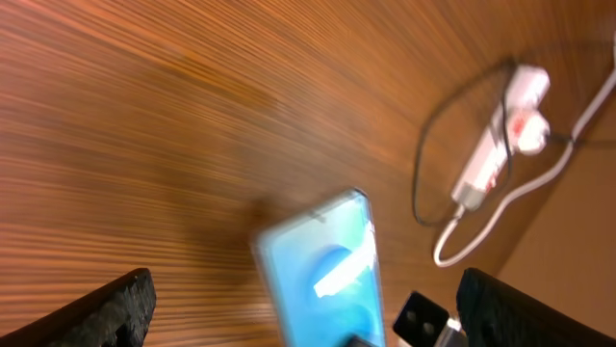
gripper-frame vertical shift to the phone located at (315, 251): 4cm down
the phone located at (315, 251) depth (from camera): 17cm
